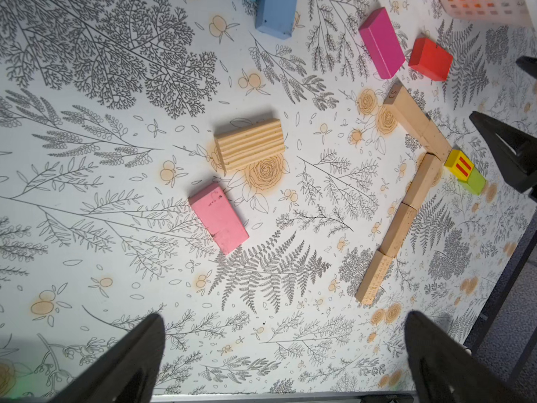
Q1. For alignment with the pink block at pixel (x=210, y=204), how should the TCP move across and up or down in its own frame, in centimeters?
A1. left by 6.2 and down by 2.5

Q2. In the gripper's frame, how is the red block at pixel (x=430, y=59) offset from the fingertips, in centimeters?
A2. right by 17.7, up by 7.8 and forward by 26.0

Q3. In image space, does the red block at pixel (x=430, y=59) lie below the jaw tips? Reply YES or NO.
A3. NO

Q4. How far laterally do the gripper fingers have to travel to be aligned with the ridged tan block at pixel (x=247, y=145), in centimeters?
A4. left by 3.0

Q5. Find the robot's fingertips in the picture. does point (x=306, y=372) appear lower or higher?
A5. lower

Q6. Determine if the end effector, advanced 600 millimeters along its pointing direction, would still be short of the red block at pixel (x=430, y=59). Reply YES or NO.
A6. NO

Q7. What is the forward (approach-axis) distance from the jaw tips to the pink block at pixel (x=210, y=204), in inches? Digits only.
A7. 4.8

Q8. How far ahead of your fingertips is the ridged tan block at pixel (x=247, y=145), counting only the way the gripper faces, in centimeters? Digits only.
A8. 14.4

